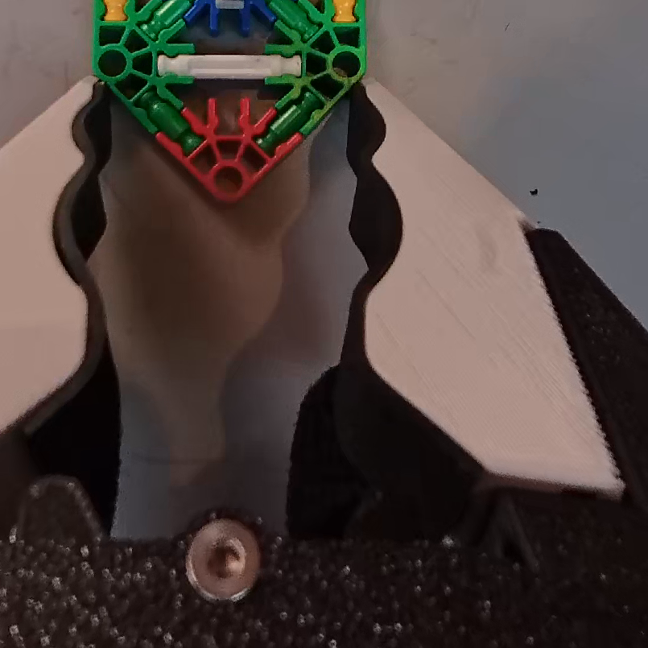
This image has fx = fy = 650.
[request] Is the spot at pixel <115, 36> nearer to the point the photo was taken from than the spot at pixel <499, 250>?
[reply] no
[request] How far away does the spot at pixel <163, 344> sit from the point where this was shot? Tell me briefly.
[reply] Depth: 14.9 centimeters.
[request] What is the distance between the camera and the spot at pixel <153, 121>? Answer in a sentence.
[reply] It's roughly 13.6 centimeters from the lens.
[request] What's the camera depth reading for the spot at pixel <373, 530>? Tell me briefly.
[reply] Depth: 14.9 centimeters.
